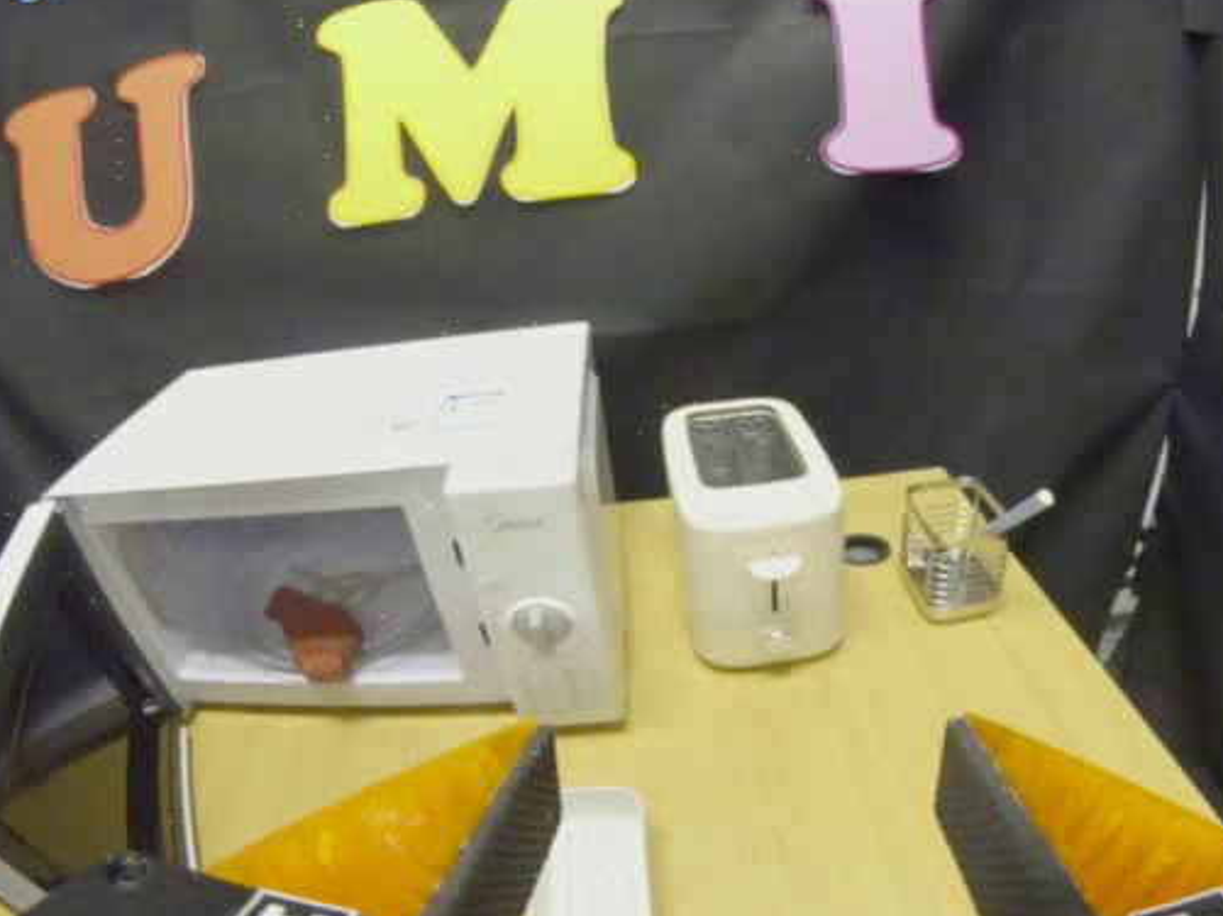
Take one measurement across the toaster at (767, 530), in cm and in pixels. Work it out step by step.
Physical span: about 12.1 cm
Opposite edges: (680, 542), (842, 520)
Apparent span = sqrt((842 - 680)^2 + (542 - 520)^2) = 163 px
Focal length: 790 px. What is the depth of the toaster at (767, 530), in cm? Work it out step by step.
Distance from the camera = focal length * physical span / apparent span = 790 * 12.1 / 163 = 58.6 cm
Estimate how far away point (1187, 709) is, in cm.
106.2
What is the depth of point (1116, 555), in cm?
114.7
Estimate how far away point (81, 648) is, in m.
0.42
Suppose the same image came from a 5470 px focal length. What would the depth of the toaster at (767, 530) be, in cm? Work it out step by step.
Distance from the camera = focal length * physical span / apparent span = 5470 * 12.1 / 163 = 406.1 cm
